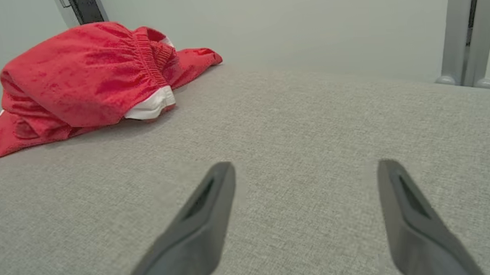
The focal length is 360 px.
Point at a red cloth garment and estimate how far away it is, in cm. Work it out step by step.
Location: (98, 76)
Edge pixels: (63, 33), (88, 132)
Size in the image = sqrt((88 - 63)^2 + (132 - 33)^2) = 102 px
True size: about 11.0 cm
Distance = focal length * true size / size in the image = 360 * 11.0 / 102 = 38.8 cm
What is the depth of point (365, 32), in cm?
70.6
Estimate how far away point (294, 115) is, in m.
0.363
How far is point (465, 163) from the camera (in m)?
0.265
